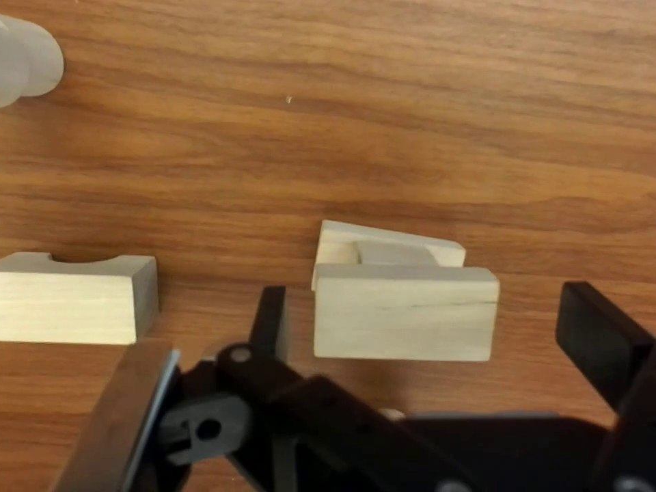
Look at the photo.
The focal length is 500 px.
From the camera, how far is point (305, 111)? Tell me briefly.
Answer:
From the lens, point (305, 111) is about 20.7 cm away.
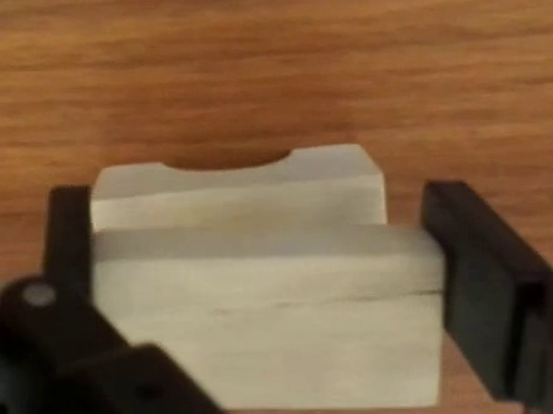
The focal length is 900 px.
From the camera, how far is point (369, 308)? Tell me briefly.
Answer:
From the lens, point (369, 308) is about 16.3 cm away.
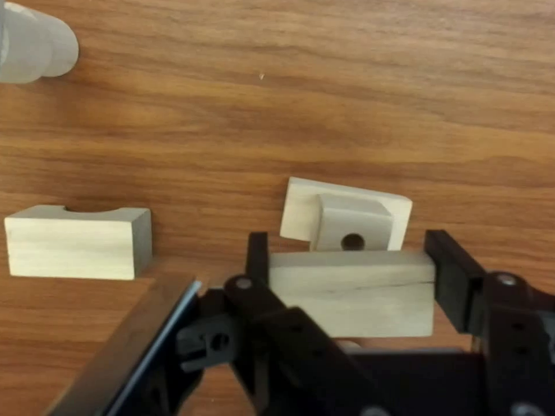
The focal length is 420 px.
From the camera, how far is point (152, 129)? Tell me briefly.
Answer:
From the lens, point (152, 129) is about 21.7 cm away.
